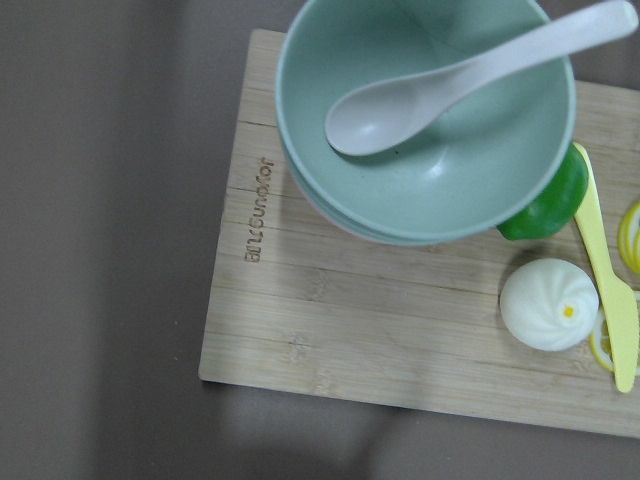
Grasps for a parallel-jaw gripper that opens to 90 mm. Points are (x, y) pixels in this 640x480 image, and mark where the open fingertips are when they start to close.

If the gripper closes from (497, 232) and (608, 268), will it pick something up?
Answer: No

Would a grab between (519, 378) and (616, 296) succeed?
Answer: No

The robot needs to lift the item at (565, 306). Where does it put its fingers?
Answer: [[520, 358], [559, 244]]

